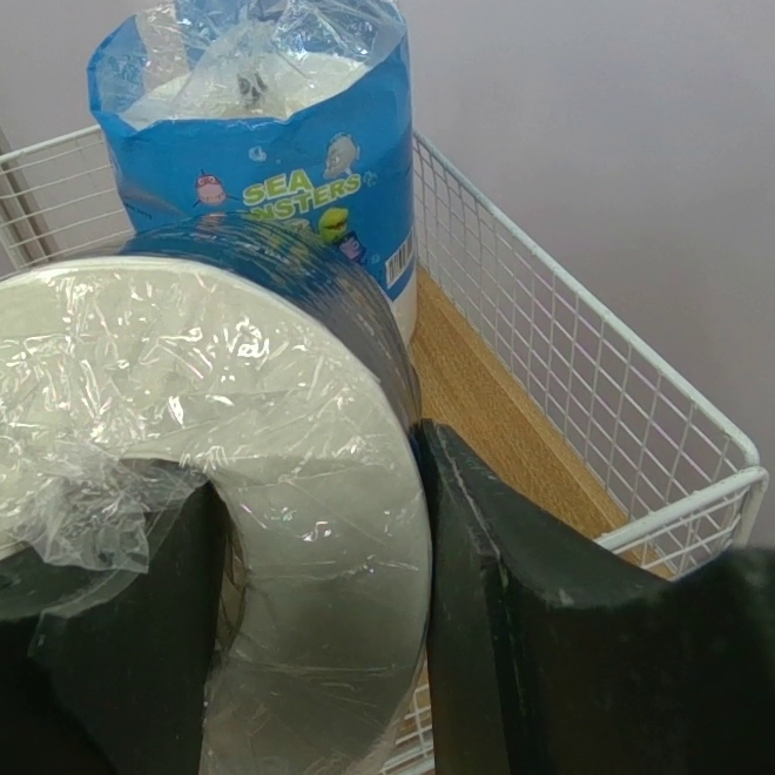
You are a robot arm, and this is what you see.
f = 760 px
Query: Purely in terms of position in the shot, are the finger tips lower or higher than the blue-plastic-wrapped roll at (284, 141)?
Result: lower
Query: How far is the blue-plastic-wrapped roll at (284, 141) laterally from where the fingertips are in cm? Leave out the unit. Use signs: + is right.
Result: -1.0
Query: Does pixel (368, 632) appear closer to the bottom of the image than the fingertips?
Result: yes
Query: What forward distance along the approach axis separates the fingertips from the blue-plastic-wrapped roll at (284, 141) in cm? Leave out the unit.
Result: 11.1
